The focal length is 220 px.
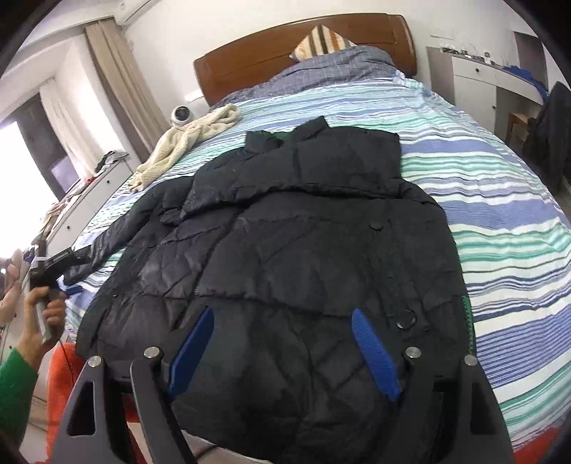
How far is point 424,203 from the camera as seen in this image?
0.211 m

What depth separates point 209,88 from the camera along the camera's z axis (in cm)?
151.2

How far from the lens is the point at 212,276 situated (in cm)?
21.0

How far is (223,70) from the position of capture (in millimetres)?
1366

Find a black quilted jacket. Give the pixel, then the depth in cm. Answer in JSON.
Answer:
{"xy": [285, 250], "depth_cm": 20.8}

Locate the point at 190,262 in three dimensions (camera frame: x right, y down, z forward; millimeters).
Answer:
(-111, 18, 252)

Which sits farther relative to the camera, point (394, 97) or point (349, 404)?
point (394, 97)

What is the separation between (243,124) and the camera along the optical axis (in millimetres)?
821

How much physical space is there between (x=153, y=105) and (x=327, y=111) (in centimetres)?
219.0

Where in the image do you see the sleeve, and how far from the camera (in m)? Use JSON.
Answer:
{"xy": [107, 242], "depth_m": 0.421}

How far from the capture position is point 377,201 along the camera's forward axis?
0.246 m

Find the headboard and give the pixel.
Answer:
(271, 53)

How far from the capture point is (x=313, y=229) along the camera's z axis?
0.733 ft

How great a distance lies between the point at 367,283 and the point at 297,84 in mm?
1469

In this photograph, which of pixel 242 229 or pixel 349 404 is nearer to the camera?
pixel 349 404

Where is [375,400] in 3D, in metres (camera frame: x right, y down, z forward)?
(0.059, 0.096, 0.104)

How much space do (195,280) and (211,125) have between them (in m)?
0.906

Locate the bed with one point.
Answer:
[499,200]

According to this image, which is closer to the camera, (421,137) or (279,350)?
(279,350)

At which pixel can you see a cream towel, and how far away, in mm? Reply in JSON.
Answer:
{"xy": [185, 142], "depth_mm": 743}

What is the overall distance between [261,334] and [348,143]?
14.80 inches

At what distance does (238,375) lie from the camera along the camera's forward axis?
0.450 feet
